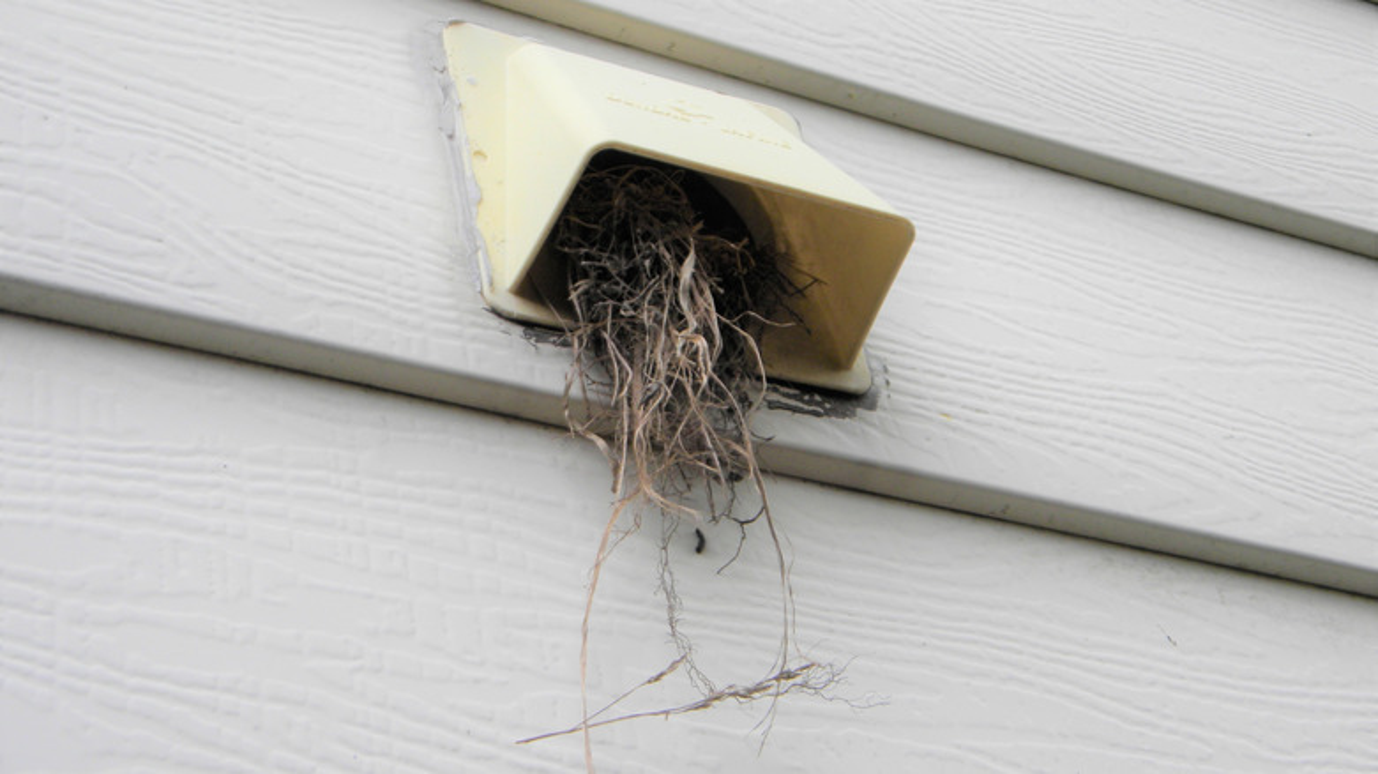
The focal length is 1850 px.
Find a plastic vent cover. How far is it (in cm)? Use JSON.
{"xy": [689, 133], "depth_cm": 67.6}
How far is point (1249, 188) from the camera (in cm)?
90.1
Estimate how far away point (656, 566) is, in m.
0.686
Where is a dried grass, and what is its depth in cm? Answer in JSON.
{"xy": [673, 382], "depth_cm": 66.4}
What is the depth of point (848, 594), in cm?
71.4
